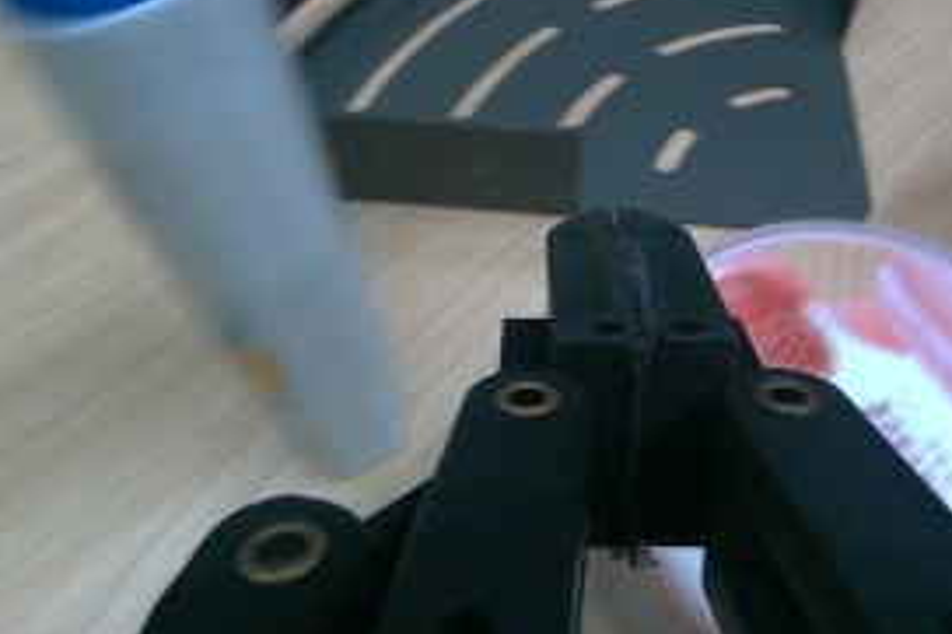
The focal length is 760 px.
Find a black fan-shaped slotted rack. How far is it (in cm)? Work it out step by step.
Location: (582, 64)
Edge pixels: (316, 28), (841, 28)
Size in pixels = 841 - 316 = 525 px
Physical size ≈ 21.9 cm
Depth = focal length × physical size / size in pixels = 760 × 21.9 / 525 = 31.7 cm
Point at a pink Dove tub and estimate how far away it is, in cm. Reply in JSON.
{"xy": [873, 313], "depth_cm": 16.0}
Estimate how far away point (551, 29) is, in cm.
32.4
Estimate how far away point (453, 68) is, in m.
0.31
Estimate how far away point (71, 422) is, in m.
0.22
